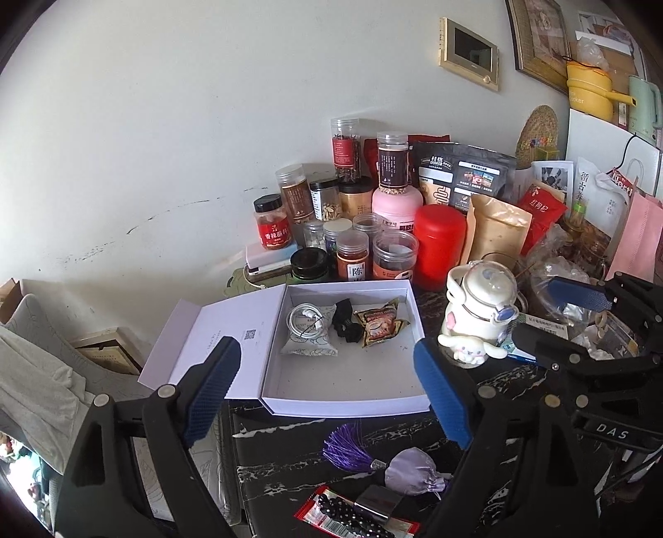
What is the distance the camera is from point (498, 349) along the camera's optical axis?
0.867 feet

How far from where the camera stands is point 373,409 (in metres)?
0.29

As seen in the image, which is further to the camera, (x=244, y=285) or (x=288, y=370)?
(x=244, y=285)

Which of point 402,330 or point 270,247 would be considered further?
point 270,247

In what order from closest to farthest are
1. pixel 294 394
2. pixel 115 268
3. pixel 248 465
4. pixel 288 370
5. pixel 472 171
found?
pixel 248 465, pixel 294 394, pixel 288 370, pixel 472 171, pixel 115 268

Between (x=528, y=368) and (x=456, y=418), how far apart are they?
1.336ft

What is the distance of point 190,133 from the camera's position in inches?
16.34

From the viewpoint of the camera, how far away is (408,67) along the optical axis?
43.8 cm

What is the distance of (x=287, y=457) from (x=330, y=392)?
119mm

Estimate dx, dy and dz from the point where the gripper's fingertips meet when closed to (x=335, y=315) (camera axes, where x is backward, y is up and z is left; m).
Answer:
(-0.320, -0.053, -0.013)

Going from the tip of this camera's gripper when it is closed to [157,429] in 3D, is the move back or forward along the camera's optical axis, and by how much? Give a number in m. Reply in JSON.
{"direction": "back", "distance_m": 0.081}

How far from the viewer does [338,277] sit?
1.726ft

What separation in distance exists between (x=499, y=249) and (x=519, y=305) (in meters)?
0.12

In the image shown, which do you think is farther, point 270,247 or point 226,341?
point 270,247

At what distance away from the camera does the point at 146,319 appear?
2.013 ft

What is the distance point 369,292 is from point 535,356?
0.36 metres

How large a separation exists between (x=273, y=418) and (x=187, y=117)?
0.57m

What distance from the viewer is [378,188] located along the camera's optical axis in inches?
20.57

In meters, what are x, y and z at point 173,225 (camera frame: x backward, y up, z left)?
(-0.508, 0.094, 0.356)

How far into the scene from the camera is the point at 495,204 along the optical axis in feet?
1.26

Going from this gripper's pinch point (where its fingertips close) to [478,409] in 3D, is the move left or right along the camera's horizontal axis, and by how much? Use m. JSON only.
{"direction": "right", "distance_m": 0.050}

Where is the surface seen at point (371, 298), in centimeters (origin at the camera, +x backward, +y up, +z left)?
(-46.9, -6.0, -8.3)

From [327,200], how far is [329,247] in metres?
0.10

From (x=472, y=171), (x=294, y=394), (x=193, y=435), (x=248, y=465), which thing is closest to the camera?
(x=193, y=435)

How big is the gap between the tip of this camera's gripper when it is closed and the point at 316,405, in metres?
0.21

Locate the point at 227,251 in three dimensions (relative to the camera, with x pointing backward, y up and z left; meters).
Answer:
(-0.584, 0.036, 0.243)

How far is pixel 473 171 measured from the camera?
0.41m
